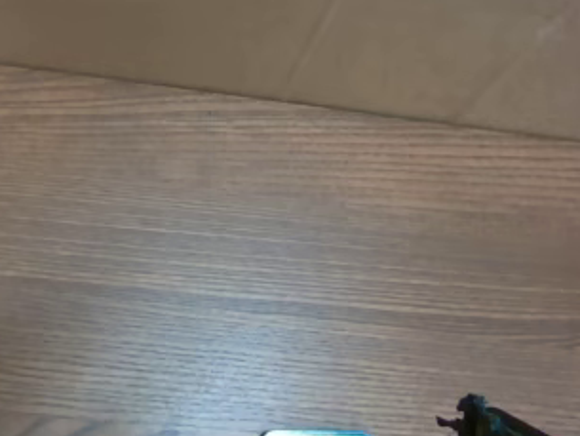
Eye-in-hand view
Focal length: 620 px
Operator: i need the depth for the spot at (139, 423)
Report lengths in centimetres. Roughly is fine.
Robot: Roughly 39 cm from the viewpoint.
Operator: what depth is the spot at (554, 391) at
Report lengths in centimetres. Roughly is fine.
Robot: It's roughly 49 cm from the lens.
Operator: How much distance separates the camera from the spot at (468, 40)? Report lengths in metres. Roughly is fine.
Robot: Maybe 0.45 m.
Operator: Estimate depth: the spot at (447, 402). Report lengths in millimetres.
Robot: The camera is 459 mm from the spot at (447, 402).
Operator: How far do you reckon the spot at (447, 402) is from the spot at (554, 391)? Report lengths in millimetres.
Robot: I'd say 84 mm.
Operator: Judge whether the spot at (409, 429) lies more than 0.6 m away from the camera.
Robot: no
